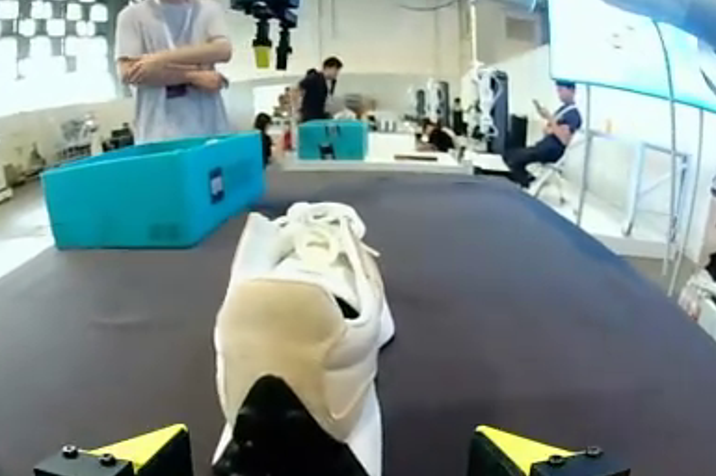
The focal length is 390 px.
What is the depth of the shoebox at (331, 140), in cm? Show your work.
Physical size ≈ 29.8 cm
Edge pixels: (298, 140), (367, 140)
Apparent size = 367 - 298 = 69 px
Depth = focal length × physical size / apparent size = 390 × 29.8 / 69 = 168.4 cm
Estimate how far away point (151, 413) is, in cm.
24.0
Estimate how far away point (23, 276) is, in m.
0.469
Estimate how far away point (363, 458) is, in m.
0.187
